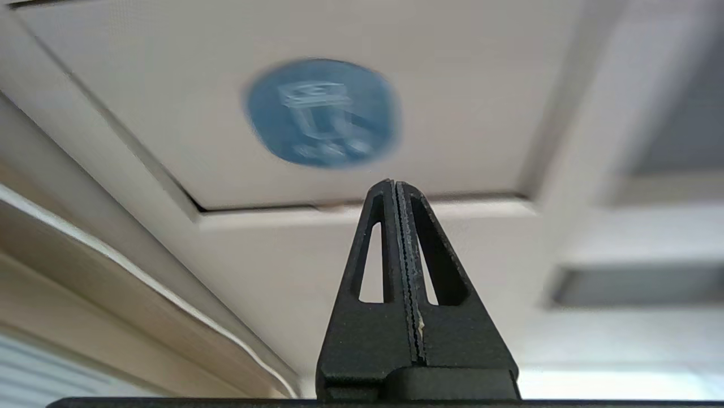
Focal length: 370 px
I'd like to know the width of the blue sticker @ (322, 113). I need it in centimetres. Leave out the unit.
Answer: 9.9
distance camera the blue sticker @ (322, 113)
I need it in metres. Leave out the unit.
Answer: 0.250
